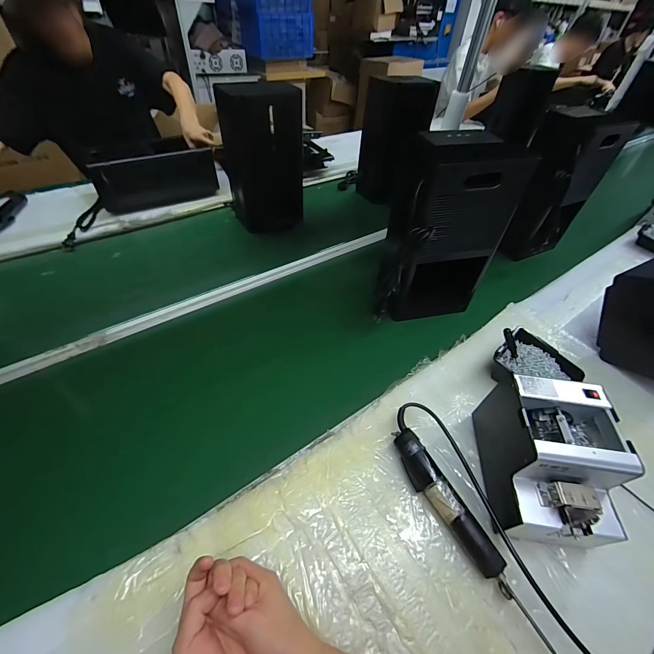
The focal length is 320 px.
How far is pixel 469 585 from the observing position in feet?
1.314

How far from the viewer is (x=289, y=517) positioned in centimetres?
43.7

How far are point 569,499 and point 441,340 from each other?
0.381 m

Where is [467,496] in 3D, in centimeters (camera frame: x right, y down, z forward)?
(21.1, 25.4, 47.4)

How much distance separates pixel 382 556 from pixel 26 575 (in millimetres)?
544

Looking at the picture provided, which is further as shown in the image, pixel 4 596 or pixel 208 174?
pixel 208 174

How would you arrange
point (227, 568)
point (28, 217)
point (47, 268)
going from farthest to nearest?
point (28, 217) → point (47, 268) → point (227, 568)

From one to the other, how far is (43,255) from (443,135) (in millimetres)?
1005

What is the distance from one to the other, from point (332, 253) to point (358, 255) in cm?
12.5

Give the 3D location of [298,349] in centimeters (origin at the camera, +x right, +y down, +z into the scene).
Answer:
(-7.5, 6.1, 84.1)

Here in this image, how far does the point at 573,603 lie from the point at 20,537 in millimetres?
790

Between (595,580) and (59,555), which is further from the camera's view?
(59,555)

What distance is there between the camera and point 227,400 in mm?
792

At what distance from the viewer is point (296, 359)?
2.753ft

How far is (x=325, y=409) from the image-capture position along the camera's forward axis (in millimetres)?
812

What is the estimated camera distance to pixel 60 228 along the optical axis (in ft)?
2.963

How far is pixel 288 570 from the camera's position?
1.305 feet

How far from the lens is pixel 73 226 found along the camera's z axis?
916mm

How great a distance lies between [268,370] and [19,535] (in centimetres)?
51.6

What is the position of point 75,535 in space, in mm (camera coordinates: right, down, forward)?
(-439, 364, 551)

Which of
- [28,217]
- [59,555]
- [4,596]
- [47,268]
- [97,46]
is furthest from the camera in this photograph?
[97,46]

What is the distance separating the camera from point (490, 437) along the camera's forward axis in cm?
51.7

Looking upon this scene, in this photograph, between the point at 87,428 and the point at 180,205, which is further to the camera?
the point at 180,205
